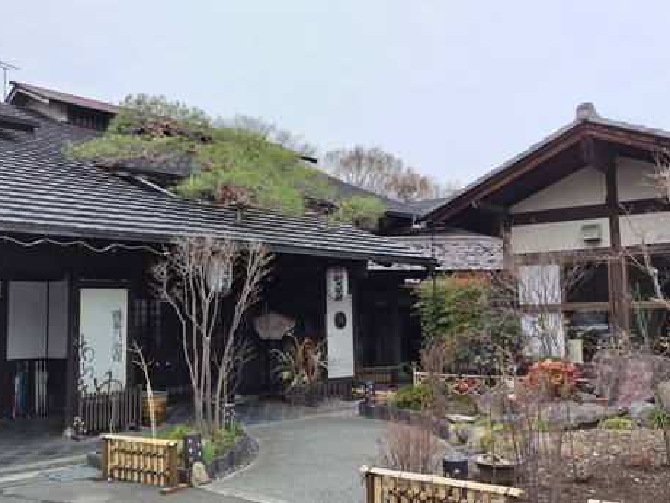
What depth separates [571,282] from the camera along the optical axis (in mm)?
10653

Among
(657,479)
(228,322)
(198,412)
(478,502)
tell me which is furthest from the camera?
(228,322)

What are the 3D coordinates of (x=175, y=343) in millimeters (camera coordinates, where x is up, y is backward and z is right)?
(-1736, -12256, -3008)

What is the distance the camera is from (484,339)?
1119 cm

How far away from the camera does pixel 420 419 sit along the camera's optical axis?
642 centimetres

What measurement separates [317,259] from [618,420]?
6004 mm

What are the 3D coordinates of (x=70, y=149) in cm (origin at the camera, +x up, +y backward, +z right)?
(186, -1164, -479)

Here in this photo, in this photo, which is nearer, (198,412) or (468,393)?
(198,412)

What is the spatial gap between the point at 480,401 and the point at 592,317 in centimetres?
291

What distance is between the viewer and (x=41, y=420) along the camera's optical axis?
33.4ft

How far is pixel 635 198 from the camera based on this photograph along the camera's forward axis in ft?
34.6

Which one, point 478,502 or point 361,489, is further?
point 361,489

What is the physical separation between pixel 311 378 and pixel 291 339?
944 mm

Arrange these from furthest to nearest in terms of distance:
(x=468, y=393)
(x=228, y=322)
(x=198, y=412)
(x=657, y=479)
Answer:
1. (x=228, y=322)
2. (x=468, y=393)
3. (x=198, y=412)
4. (x=657, y=479)

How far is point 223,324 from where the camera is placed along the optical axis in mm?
12635

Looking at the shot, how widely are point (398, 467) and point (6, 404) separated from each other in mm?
7603

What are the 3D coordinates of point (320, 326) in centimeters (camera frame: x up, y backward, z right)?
(-145, -1286, -29)

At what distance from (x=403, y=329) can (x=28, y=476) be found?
1261cm

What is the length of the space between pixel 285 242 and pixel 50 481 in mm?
5570

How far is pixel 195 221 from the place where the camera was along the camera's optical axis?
1038 centimetres

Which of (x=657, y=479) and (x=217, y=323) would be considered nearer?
(x=657, y=479)

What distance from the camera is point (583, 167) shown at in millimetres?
11068

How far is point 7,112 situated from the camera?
12643 mm
